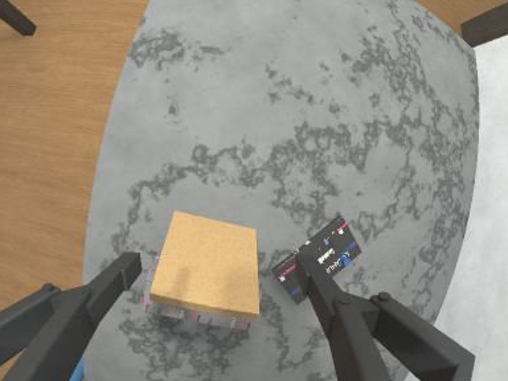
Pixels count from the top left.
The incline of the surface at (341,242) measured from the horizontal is 0°.
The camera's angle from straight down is 12°.
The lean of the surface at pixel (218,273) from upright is 32°.
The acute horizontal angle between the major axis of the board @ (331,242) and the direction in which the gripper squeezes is 36°.
